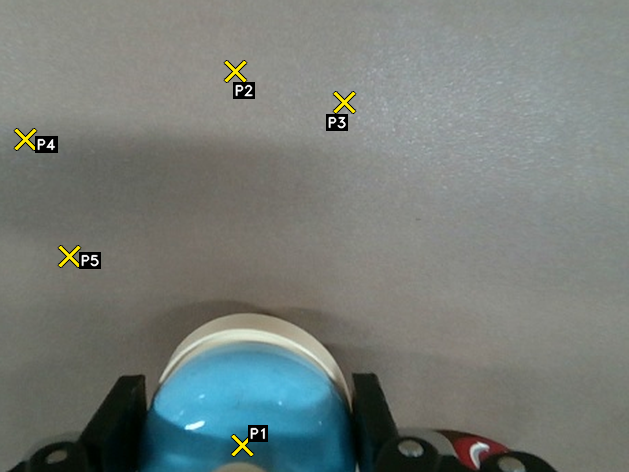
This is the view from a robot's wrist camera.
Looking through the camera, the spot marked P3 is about 168 millimetres away.
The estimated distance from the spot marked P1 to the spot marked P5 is 88 millimetres.
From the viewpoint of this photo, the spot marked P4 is 163 millimetres away.
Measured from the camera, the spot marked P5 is 170 millimetres away.
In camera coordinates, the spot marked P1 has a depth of 126 millimetres.
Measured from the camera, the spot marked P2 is 164 millimetres away.
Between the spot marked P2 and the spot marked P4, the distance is 71 millimetres.
